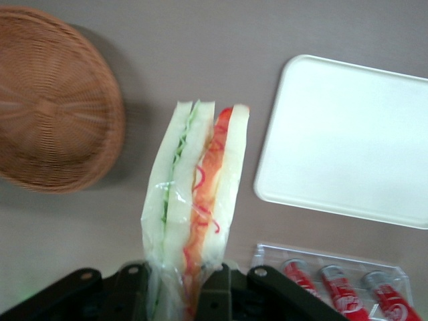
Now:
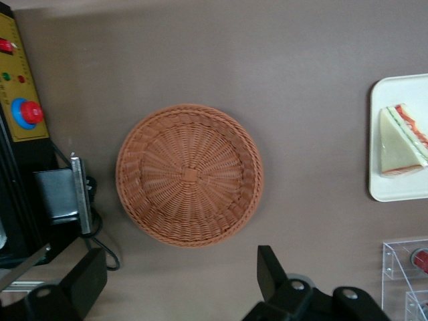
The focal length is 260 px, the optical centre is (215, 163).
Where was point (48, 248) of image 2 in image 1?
out of view
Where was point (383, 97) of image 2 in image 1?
[296, 80]
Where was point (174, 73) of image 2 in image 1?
out of view
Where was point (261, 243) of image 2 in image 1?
[124, 207]
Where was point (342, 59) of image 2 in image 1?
[258, 14]
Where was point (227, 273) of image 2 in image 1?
[82, 228]
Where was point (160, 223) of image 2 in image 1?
[4, 154]
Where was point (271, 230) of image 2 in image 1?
[137, 196]
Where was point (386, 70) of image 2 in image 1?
[309, 47]
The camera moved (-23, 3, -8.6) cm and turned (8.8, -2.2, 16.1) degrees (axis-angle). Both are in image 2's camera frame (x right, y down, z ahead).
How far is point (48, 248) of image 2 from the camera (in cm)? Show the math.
Same point in image 1: out of view, so can't triangulate
Depth ~ 47.7 cm
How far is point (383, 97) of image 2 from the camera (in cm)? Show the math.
Same point in image 1: (296, 80)
Lens distortion: small
With the camera's turn undone = (296, 80) rotated by (-8.8, 2.2, -16.1) degrees = (283, 101)
Shift in x = 283 - 383 = -100 px
Pixels from centre = 283 - 215 = 68 px
Depth = (focal length * move right - pixels from centre * move ahead) / shift = (260 * (-23) - 68 * (-8.6)) / (-100) = (-5980 - (-584.8)) / (-100) = -5395.2 / (-100) = 54.0 cm
